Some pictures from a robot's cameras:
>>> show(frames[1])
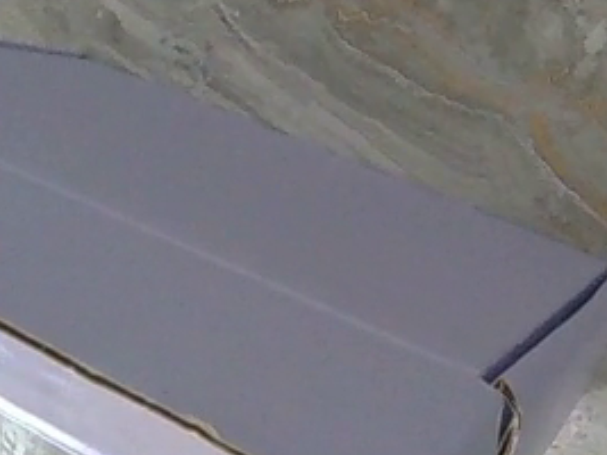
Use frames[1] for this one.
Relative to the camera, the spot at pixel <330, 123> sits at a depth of 27.8 centimeters.
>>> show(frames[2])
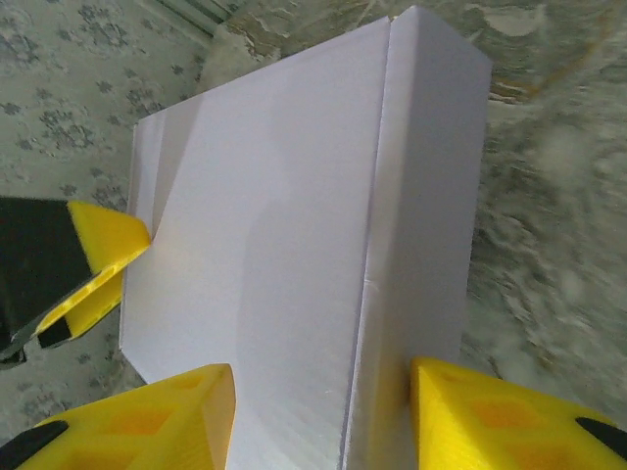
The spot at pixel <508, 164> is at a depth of 14.9 centimeters.
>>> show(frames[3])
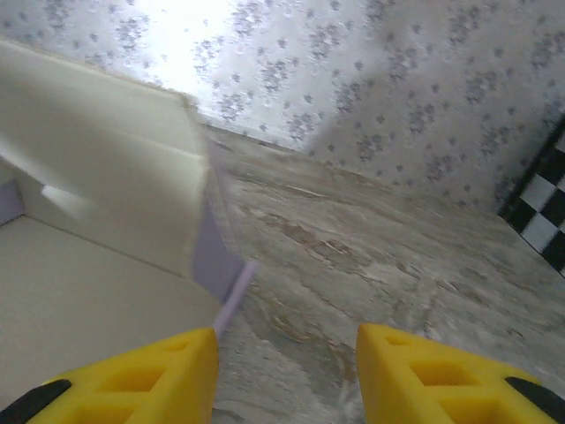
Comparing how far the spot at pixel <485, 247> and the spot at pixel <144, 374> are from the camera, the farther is the spot at pixel <485, 247>.
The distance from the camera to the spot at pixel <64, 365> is 19.1 centimeters.
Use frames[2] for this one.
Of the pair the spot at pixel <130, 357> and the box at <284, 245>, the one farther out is the spot at pixel <130, 357>.
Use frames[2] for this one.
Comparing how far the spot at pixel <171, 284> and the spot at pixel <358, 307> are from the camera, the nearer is the spot at pixel <358, 307>.
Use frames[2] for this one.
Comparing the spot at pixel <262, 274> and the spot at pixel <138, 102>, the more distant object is the spot at pixel <138, 102>.
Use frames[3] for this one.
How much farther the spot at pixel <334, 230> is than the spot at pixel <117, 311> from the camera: 15.0 centimeters.
